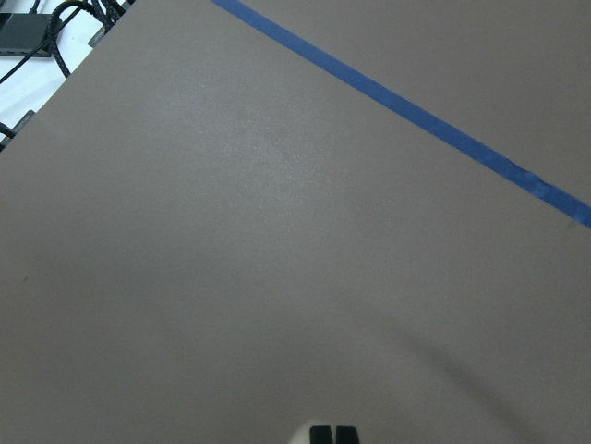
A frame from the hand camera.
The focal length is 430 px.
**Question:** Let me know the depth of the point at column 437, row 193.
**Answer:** It's roughly 0.228 meters from the lens.

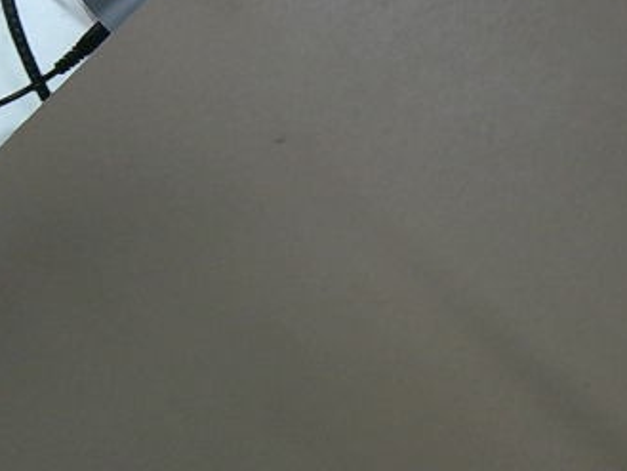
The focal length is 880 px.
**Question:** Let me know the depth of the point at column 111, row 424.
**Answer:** It's roughly 0.300 meters from the lens.

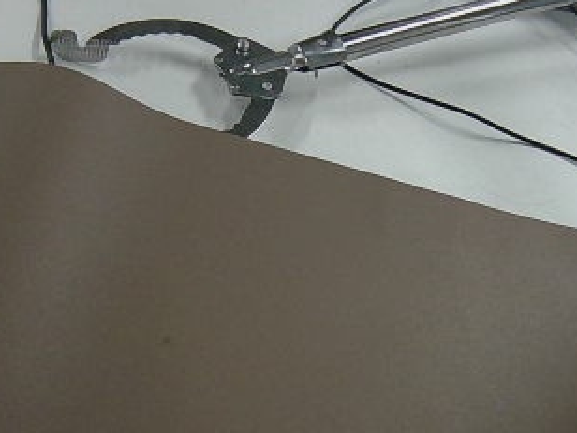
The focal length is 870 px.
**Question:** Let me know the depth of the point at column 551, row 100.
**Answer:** It's roughly 0.670 meters from the lens.

